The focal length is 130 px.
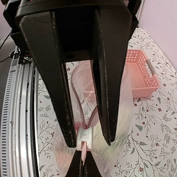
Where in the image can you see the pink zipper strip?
(77, 102)

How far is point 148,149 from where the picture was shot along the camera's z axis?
0.37 meters

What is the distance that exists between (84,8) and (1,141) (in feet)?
1.59

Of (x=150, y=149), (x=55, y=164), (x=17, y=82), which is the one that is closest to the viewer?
(x=55, y=164)

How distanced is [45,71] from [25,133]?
0.41 m

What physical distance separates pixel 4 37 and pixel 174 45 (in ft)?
3.53

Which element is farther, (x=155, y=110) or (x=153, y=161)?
(x=155, y=110)

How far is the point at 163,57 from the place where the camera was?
634 millimetres

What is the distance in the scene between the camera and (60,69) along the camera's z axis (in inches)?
2.39

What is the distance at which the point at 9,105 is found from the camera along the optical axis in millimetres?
433

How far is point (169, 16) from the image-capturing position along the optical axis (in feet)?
1.71

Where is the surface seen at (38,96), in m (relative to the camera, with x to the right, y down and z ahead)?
(-0.197, 0.031, 0.465)

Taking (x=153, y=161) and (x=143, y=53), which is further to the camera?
(x=143, y=53)

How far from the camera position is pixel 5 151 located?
33.2 cm

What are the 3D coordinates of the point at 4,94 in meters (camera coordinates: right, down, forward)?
(-0.363, 0.027, 0.458)

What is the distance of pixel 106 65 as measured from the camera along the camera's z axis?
0.210 ft

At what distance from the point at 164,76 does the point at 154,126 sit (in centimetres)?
27.9

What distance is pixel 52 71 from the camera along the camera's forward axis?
61 millimetres
